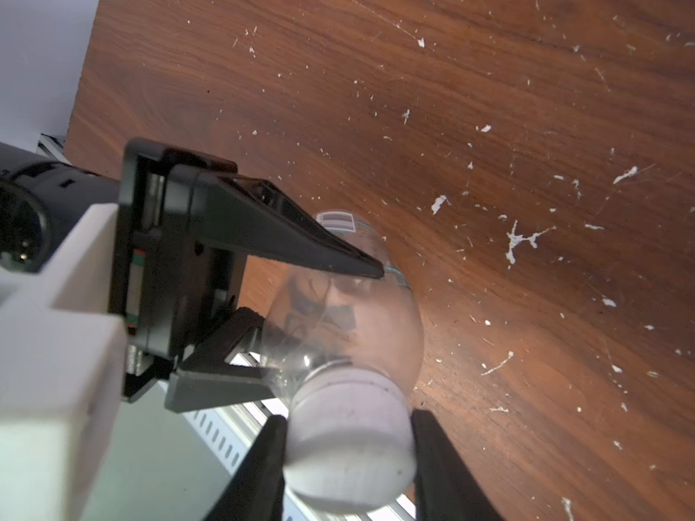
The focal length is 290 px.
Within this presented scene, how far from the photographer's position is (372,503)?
7.8 cm

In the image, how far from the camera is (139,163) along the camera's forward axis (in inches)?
3.97

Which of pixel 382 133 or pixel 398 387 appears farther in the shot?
pixel 382 133

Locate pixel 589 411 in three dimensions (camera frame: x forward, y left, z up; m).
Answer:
(0.189, -0.152, -0.089)

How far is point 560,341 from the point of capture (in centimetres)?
19.4

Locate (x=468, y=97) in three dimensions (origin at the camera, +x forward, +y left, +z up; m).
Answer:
(0.215, -0.087, 0.110)

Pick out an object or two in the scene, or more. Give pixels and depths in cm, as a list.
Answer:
- white cap [349,443]: 7.5 cm

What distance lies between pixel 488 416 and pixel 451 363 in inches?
1.58

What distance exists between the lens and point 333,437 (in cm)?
7.5

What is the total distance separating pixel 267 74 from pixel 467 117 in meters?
0.191

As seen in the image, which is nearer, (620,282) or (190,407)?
(190,407)

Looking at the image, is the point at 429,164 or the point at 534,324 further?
the point at 429,164

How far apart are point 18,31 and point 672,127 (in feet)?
2.219

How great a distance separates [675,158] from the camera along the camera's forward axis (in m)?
0.174

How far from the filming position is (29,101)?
407 mm

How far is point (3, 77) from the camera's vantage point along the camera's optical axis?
0.377 meters

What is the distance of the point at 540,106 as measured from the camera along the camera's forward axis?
19.9cm

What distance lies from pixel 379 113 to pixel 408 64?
0.038 meters
